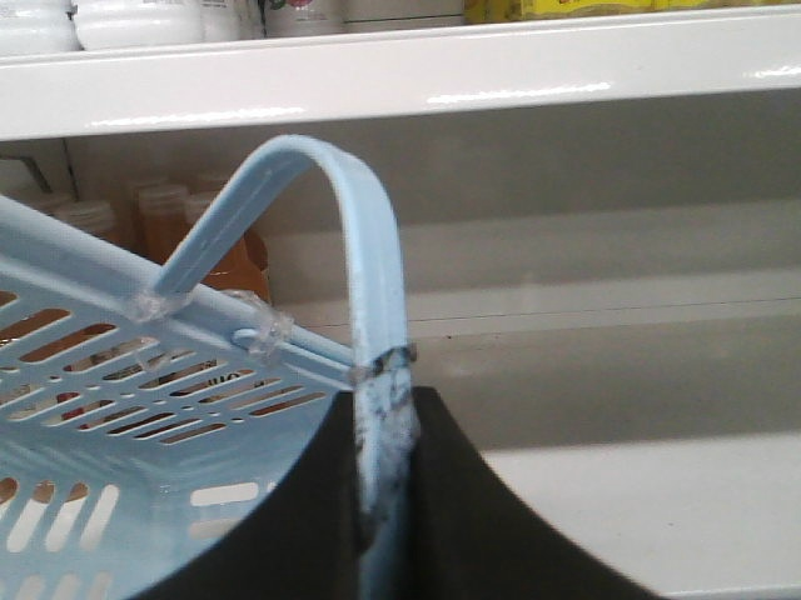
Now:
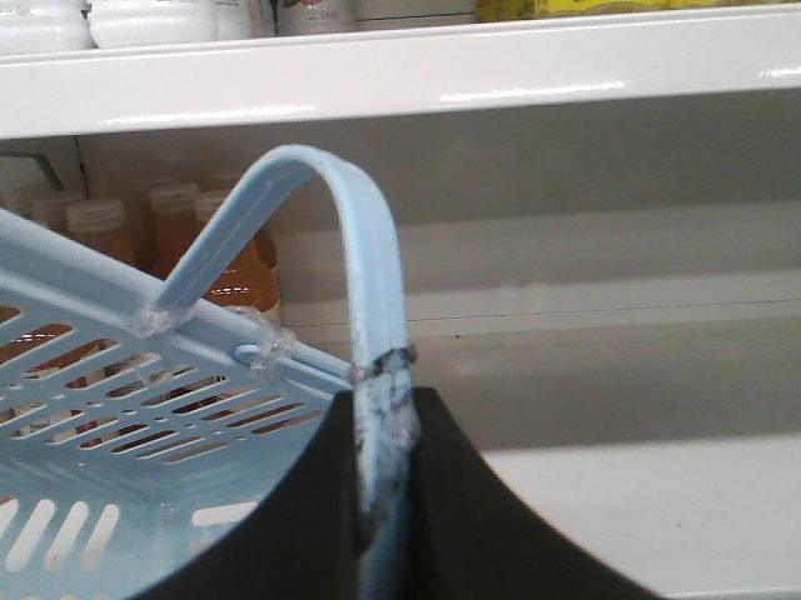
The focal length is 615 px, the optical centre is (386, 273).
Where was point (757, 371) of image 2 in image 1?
[748, 370]
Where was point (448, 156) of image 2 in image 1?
[440, 157]
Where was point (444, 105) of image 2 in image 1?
[433, 107]
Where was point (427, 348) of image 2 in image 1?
[422, 348]
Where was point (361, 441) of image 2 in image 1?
on the gripper
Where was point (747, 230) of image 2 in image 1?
[737, 230]
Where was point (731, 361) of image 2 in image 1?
[722, 360]
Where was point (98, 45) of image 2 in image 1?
[84, 47]
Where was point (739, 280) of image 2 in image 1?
[729, 279]
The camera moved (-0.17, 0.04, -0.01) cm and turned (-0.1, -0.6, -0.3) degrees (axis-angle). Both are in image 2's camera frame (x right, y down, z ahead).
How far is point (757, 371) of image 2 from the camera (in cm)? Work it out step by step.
In image 1: (748, 370)
Lens distortion: small
With the camera's turn undone = (748, 370) rotated by (0.1, 0.6, 0.3) degrees = (756, 371)
Parallax in x = 756 − 757 = -1 px, too small to triangulate
Estimated depth ≈ 57.3 cm
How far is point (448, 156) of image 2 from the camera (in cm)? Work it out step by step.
In image 1: (440, 157)
Lens distortion: small
With the camera's turn undone = (440, 157) rotated by (0.1, 0.6, 0.3) degrees = (447, 156)
Parallax in x = 447 − 448 = -1 px, too small to triangulate
Estimated depth ≈ 56.8 cm
